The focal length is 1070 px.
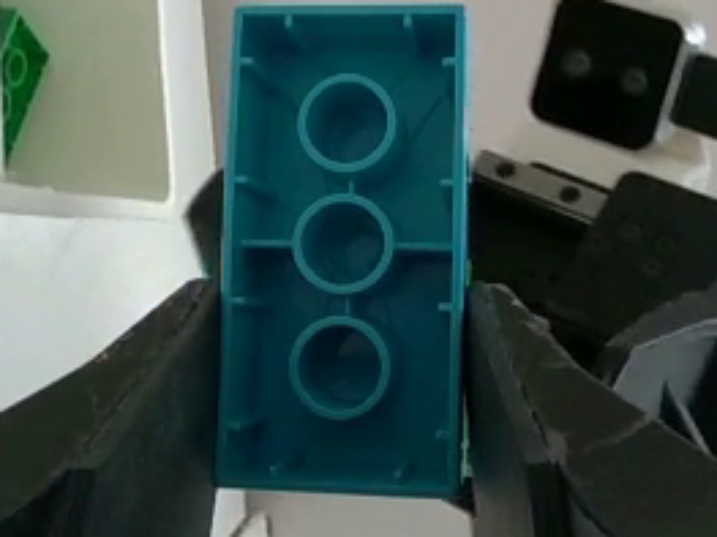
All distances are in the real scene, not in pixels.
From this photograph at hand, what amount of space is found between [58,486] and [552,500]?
0.119 feet

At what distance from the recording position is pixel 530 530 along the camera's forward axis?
85 millimetres

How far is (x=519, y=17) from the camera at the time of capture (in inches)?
32.80

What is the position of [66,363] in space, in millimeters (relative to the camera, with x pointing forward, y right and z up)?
(530, -141, -45)

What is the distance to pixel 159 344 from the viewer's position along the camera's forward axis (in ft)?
0.383

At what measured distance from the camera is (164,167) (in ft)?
1.334

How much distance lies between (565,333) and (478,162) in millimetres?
68

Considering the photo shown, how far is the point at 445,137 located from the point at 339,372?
34 millimetres

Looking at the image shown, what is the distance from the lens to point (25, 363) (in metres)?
0.486

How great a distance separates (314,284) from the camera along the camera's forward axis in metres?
0.138

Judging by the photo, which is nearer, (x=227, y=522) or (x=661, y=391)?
(x=661, y=391)

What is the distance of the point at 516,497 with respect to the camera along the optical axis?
9.4 cm

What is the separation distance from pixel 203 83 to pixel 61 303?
0.329 metres

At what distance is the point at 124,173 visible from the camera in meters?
0.407

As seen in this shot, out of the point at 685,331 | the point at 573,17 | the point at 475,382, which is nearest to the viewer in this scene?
the point at 475,382

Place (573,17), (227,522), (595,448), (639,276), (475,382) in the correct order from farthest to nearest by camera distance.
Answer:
(227,522), (573,17), (639,276), (475,382), (595,448)

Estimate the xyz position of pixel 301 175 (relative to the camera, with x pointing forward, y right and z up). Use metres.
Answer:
(0.147, -0.008, 0.013)

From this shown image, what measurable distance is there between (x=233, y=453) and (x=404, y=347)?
0.084 ft

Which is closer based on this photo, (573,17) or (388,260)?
(388,260)

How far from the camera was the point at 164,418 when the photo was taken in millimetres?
105

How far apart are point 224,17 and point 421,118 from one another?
752 millimetres

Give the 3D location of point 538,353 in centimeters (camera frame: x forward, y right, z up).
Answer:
(11.3, 1.9, -0.9)

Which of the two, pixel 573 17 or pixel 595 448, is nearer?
pixel 595 448
